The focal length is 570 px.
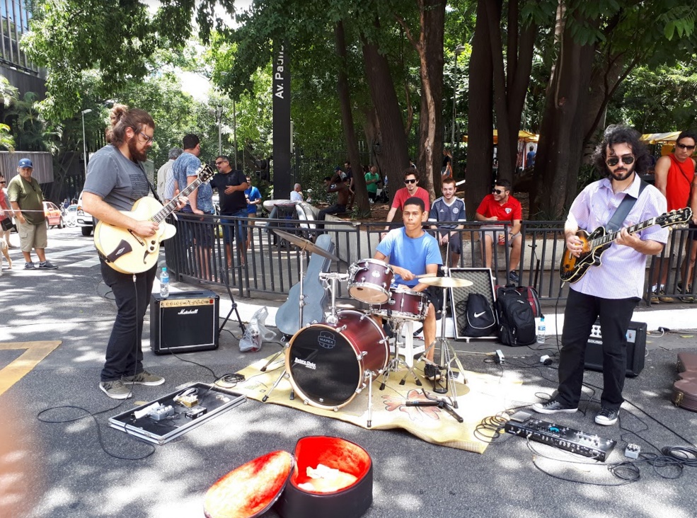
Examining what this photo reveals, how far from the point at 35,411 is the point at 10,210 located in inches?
290

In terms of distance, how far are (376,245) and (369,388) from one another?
6313 millimetres

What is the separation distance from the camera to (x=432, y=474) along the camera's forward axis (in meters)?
3.84

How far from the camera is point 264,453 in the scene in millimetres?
4082

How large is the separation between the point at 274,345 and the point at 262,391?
1.48 meters

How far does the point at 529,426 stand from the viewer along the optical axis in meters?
4.39

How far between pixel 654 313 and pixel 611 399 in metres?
3.43

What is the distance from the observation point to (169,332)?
6.18 m

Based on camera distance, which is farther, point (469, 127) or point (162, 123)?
point (162, 123)

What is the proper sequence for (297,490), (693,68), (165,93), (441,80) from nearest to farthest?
(297,490) → (441,80) → (693,68) → (165,93)

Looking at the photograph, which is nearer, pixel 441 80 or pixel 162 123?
pixel 441 80

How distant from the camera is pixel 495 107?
1190cm

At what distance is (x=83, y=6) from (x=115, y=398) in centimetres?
1117

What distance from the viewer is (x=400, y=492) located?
11.9 ft

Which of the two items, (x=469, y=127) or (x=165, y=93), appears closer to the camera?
(x=469, y=127)

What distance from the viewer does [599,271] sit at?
14.6 ft

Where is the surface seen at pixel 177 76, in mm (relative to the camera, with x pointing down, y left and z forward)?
(-16662, 15598, 52000)

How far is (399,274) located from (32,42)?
12.7m

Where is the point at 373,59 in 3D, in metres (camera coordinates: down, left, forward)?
(-4.32, -0.55, 12.34)

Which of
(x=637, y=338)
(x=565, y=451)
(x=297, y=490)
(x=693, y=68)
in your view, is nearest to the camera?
(x=297, y=490)

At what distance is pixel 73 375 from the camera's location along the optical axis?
217 inches

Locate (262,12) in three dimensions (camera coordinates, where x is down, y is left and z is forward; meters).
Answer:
(-4.83, 1.69, 11.18)

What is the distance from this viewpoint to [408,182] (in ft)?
28.7
